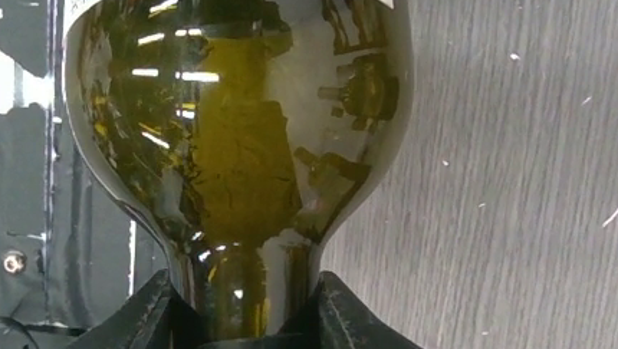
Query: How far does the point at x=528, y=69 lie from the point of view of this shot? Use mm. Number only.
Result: 257
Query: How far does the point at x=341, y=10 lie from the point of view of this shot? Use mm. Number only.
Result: 115
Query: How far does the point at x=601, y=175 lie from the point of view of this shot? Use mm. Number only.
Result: 261
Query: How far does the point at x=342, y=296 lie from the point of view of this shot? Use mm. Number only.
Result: 121
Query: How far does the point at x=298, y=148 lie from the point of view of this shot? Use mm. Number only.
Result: 113
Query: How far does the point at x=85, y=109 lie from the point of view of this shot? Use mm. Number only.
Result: 117
